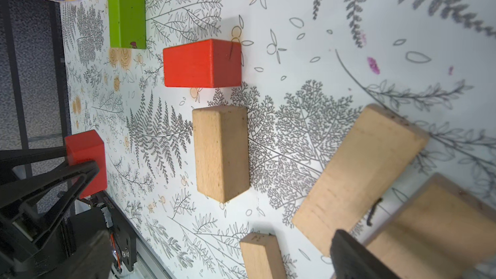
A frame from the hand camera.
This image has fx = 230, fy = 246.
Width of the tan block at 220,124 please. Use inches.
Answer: 1.5
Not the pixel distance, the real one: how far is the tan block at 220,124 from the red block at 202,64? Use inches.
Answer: 1.5
